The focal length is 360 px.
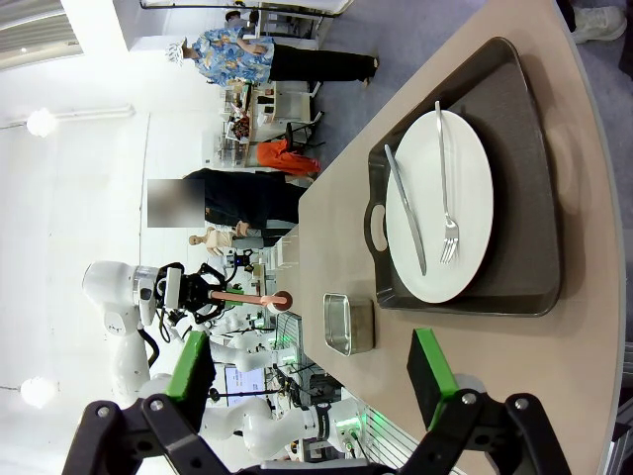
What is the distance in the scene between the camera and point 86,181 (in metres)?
3.715

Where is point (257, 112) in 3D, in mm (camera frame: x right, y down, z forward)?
(-650, -1415, 3664)

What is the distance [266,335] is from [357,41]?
274.0cm

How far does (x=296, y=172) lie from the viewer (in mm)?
4076

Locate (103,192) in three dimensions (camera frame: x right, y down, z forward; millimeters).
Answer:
(-2613, -621, 3806)

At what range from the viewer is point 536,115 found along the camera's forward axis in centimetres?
28.3

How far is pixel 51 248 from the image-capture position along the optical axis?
3571 millimetres

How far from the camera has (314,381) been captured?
217.2 cm

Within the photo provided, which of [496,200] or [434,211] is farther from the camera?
[434,211]

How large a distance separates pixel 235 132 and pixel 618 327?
426.4 centimetres

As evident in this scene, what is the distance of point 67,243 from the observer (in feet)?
11.978

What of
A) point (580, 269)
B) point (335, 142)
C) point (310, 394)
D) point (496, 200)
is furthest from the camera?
point (335, 142)

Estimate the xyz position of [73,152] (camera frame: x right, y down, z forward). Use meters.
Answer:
(-3.032, -1.125, 3.635)

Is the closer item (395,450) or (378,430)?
(395,450)

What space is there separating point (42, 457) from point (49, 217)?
132.31 inches

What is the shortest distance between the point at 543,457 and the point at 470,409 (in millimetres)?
27

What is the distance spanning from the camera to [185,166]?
4.182 metres

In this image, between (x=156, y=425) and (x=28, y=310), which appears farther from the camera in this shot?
(x=28, y=310)

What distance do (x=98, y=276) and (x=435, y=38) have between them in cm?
200.1

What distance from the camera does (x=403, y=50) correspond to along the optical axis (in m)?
2.102

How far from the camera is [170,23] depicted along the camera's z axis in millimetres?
3306

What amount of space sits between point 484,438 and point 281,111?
4031 mm

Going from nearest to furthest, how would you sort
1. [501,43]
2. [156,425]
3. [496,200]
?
[156,425], [501,43], [496,200]
